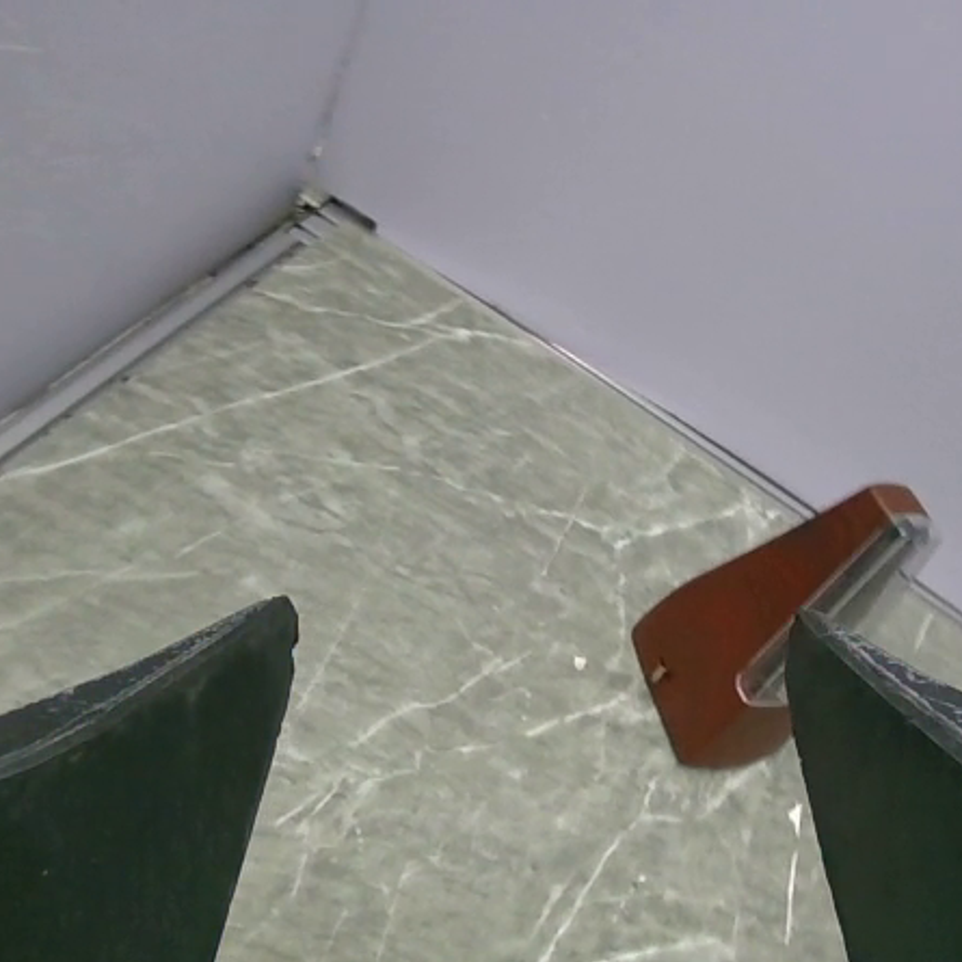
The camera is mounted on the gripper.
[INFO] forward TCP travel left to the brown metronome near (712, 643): 19.4 cm
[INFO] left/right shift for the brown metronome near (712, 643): right: 8.9 cm
